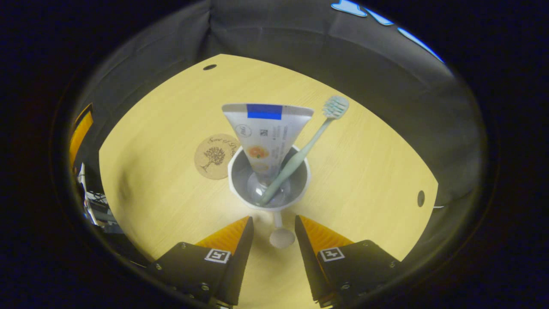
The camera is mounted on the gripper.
Let me check the distance from the round coaster located at column 213, row 155 to the wooden desktop located at column 364, row 163.
Answer: Approximately 30.6 centimetres
Next: point column 172, row 91 or the round coaster located at column 213, row 155, which is closer to the camera?
Answer: The round coaster located at column 213, row 155
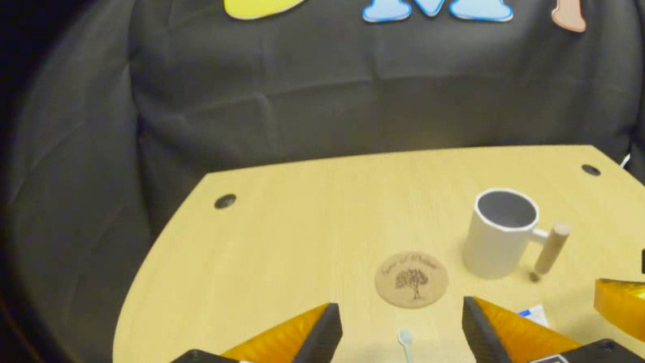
Let me check the distance from point column 544, row 259 to point column 521, row 92.
Answer: Approximately 62.0 centimetres
Next: point column 544, row 259 or point column 521, row 92, which is closer to the camera?
Answer: Point column 544, row 259
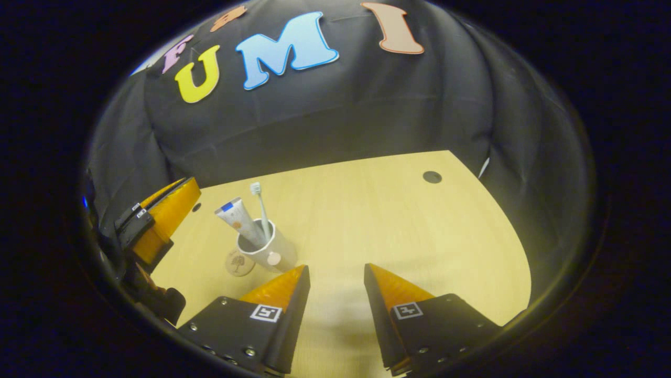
Let me check the distance from point column 307, row 315 to point column 443, row 291.
Answer: Approximately 23.2 centimetres
Next: the round wooden coaster located at column 239, row 262 or the slim white toothbrush located at column 265, row 224, which is closer to the camera?
Answer: The slim white toothbrush
